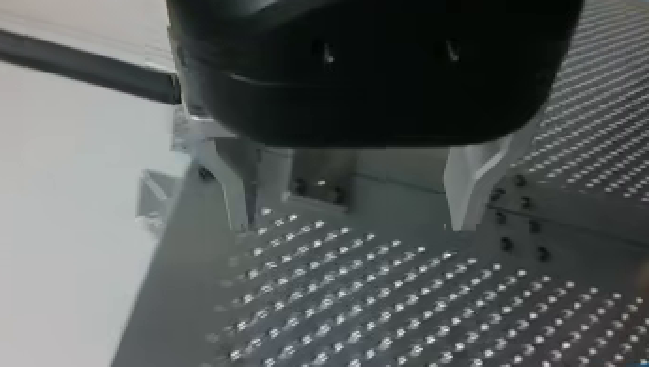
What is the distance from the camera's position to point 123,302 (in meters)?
0.337

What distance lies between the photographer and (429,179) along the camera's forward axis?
49.5 centimetres

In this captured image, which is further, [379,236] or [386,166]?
[386,166]

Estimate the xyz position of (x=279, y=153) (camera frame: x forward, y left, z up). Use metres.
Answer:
(0.466, 0.037, 0.025)

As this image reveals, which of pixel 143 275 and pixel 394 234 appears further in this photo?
pixel 394 234

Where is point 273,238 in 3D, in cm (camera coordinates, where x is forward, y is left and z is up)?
(39.6, 3.5, -3.8)

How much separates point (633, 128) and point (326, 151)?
1.333 feet

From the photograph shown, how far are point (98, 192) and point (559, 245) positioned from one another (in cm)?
36.4

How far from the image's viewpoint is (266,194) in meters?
0.427

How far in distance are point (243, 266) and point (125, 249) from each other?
7.8cm

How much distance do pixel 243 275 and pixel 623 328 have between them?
10.99 inches

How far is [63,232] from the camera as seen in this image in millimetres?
367

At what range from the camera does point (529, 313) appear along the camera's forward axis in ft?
1.341

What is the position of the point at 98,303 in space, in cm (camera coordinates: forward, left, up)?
(33.1, 13.2, -7.1)

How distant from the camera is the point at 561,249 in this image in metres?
0.472

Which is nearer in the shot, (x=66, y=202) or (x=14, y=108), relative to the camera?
(x=66, y=202)

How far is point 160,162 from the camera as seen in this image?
450mm

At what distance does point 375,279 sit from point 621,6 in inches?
34.66

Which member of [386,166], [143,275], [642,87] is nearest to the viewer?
[143,275]

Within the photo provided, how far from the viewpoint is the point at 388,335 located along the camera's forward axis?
36.1 cm

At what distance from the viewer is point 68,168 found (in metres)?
0.419

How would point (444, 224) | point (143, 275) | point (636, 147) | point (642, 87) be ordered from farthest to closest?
point (642, 87)
point (636, 147)
point (444, 224)
point (143, 275)

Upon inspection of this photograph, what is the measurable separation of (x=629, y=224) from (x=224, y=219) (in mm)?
368
